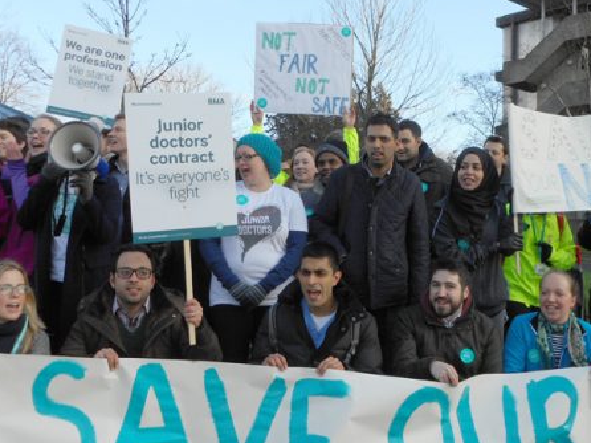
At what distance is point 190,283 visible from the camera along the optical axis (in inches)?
145

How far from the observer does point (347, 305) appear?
154 inches

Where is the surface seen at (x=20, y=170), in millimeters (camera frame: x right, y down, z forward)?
(-1852, -347, 4875)

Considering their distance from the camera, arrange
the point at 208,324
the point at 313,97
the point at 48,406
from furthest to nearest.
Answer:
the point at 313,97, the point at 208,324, the point at 48,406

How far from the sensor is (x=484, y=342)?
12.8ft

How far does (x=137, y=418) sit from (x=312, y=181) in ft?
9.05

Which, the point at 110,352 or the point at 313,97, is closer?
the point at 110,352

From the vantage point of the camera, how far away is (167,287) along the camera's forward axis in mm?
4597

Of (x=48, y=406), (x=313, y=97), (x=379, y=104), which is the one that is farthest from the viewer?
(x=379, y=104)

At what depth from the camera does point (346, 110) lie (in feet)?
21.3

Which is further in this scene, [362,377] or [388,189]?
[388,189]

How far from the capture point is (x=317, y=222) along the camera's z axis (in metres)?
4.63

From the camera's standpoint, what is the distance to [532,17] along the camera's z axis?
38.5 m

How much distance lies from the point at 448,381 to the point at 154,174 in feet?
6.09

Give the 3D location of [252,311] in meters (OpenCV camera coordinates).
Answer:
(-0.25, 0.53, 4.23)

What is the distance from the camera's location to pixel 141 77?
14908 mm

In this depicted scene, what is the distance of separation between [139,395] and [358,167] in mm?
1958

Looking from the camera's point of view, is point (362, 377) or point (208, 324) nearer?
point (362, 377)

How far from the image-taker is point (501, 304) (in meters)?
4.60

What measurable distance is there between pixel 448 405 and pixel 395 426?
296 mm

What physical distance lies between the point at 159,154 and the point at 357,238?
1.36 metres

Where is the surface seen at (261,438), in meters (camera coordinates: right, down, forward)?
(-0.16, 1.06, 3.48)

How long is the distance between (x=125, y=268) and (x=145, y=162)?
0.57m
